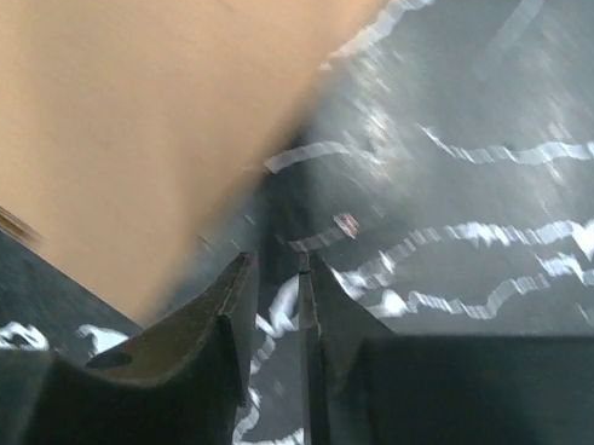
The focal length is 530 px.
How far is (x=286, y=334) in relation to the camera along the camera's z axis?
182 millimetres

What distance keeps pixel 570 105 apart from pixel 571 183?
2.5 centimetres

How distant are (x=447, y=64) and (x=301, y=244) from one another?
2.89 inches

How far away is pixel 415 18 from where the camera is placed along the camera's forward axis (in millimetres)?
158

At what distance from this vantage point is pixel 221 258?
0.575 feet

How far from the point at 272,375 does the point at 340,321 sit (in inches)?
3.98

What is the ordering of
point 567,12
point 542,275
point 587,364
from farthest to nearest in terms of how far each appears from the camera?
1. point 542,275
2. point 567,12
3. point 587,364

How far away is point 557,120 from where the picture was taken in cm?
16.5

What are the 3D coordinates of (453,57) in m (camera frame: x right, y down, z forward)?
(0.048, -0.051, 0.160)

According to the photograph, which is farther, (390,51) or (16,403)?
(390,51)

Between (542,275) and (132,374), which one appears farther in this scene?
(542,275)

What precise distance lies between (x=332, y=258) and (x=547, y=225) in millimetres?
72

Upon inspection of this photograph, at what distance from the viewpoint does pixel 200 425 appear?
76mm

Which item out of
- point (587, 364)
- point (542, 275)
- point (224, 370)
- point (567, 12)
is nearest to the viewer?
point (587, 364)

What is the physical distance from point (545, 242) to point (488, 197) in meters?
0.025

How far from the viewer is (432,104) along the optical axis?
0.164 m

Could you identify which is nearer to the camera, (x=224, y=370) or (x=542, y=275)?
(x=224, y=370)

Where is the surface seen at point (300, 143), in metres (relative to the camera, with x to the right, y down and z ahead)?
(0.001, -0.025, 0.166)

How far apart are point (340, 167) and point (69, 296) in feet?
0.331

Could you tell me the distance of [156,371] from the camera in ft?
0.218

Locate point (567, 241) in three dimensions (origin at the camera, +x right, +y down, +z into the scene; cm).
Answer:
(9.1, 0.6, 17.4)

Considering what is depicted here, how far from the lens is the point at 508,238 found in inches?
6.86

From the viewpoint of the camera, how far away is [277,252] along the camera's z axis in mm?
175
